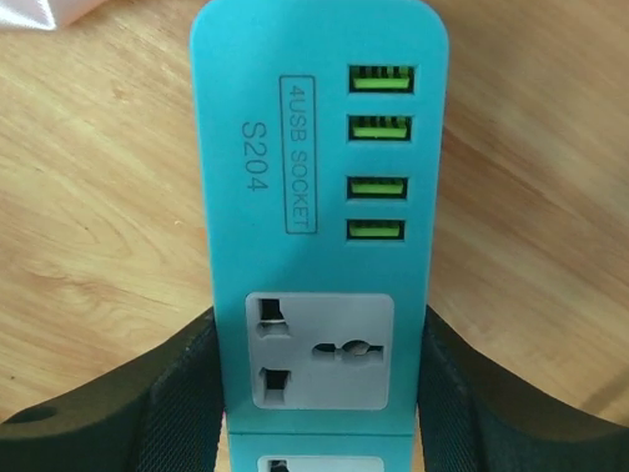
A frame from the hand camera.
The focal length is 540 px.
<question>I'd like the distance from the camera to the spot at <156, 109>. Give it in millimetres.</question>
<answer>152 mm</answer>
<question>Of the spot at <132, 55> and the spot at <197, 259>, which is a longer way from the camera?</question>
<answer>the spot at <197, 259></answer>
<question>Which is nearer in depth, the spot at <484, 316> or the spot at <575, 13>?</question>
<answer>the spot at <575, 13></answer>
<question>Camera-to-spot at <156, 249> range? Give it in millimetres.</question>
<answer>171 mm</answer>
